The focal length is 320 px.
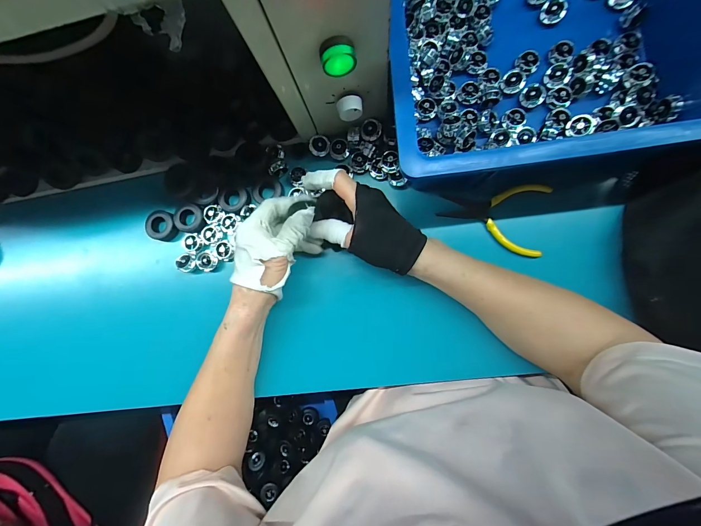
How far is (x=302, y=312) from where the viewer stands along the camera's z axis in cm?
41.7

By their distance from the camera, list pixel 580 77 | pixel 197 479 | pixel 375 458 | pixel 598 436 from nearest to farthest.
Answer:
pixel 598 436
pixel 375 458
pixel 197 479
pixel 580 77

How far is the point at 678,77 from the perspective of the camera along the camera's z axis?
317 mm

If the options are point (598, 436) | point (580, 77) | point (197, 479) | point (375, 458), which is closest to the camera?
point (598, 436)

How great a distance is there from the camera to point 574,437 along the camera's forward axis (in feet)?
0.710

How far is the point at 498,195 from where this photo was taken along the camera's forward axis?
36.6cm

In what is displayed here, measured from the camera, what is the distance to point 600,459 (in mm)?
195

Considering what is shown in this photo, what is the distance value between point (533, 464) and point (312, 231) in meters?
0.273

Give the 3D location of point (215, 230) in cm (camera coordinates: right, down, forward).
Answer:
(-16.8, -4.0, 39.6)

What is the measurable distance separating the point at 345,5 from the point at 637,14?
32.6 centimetres

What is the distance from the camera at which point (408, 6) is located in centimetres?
35.5

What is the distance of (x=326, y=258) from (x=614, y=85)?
369 millimetres

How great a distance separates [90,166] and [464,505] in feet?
1.737

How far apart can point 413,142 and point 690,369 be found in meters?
0.259

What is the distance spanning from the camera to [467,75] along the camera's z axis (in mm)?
370

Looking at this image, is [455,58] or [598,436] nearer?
[598,436]

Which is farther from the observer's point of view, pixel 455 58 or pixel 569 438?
pixel 455 58

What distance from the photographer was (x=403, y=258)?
31.7 cm

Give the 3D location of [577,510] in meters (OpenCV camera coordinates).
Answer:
(0.128, 0.139, 0.179)

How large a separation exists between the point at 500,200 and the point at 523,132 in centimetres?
7.6

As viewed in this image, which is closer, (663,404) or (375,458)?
(663,404)

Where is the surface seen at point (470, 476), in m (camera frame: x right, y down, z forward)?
(0.087, 0.155, 0.232)

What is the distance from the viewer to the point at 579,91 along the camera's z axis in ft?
1.137
